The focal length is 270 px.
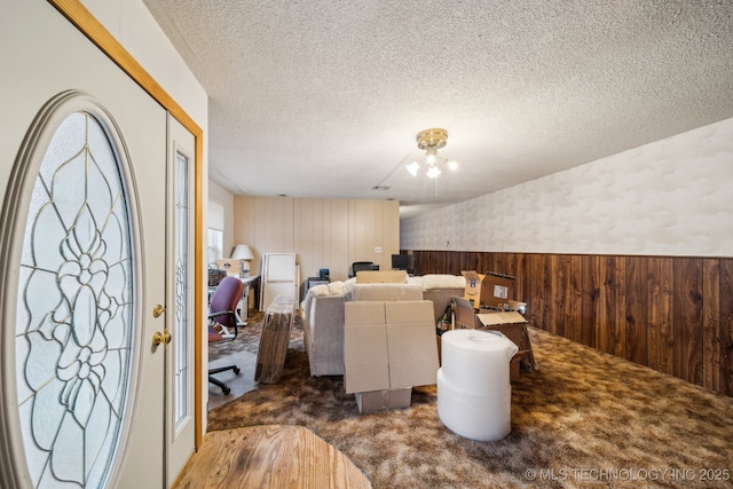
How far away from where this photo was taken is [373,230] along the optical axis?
6.51 m

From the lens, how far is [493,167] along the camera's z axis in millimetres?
3707

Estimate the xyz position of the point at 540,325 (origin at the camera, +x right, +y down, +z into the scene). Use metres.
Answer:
(2.72, 1.27, 4.18)

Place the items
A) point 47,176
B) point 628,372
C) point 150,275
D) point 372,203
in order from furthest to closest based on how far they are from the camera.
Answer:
point 372,203, point 628,372, point 150,275, point 47,176

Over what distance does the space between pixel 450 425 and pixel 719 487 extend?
4.57 ft

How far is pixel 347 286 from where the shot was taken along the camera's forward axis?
259 centimetres

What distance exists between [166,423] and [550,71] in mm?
2948

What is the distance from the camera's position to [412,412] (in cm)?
211

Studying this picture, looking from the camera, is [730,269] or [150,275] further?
[730,269]

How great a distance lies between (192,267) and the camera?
1639 mm

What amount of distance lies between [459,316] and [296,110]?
96.3 inches

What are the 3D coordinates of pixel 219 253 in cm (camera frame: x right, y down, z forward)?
(-279, 17, 506)

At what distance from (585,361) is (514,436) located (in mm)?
1865

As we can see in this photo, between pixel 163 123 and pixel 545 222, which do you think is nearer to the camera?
pixel 163 123

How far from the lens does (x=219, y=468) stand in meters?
1.56

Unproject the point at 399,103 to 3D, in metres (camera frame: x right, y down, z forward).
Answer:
(0.25, -1.09, 2.07)

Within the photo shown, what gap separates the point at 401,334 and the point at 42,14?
7.91ft

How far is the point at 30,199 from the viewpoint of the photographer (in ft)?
2.25

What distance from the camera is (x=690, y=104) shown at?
2.07m

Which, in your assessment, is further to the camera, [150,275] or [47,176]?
[150,275]

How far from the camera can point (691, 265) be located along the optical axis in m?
2.54

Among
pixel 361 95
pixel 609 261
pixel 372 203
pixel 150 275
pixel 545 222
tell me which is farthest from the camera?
pixel 372 203

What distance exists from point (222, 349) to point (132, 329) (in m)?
2.52
